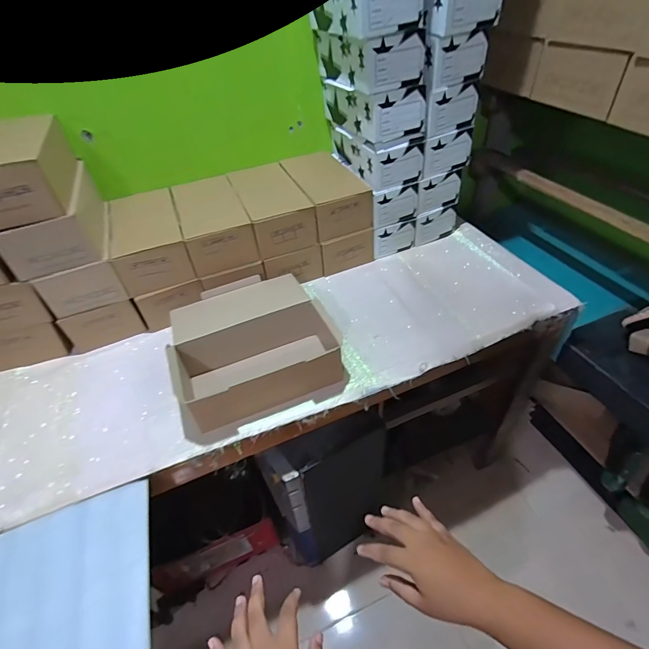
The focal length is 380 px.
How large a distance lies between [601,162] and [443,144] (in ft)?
1.84

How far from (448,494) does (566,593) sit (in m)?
0.42

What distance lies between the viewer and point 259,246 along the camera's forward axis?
0.84 meters

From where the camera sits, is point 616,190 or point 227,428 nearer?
point 227,428

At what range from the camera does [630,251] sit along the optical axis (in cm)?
113.1

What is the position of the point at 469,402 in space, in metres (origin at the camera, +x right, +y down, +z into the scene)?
(0.461, 0.247, 1.217)

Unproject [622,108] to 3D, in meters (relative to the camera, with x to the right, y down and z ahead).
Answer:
(0.552, -0.400, 0.710)

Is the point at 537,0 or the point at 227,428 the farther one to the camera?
the point at 537,0

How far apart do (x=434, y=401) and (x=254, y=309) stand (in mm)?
683

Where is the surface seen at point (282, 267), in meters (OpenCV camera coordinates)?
(-0.099, -0.135, 0.902)

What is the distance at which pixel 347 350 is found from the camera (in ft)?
2.59

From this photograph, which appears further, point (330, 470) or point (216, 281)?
point (330, 470)

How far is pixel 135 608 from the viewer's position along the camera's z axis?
494 mm

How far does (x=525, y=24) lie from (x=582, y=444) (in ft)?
3.71

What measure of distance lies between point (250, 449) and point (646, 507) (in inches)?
41.20

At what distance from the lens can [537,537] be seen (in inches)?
49.74

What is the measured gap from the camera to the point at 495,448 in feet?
4.31

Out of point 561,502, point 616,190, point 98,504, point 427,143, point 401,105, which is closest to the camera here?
point 98,504

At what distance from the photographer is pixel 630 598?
3.617 feet

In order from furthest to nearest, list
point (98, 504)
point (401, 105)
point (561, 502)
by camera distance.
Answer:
point (561, 502)
point (401, 105)
point (98, 504)

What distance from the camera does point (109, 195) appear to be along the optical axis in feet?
2.95

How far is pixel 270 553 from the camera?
119.4cm

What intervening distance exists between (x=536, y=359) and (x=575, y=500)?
628 mm
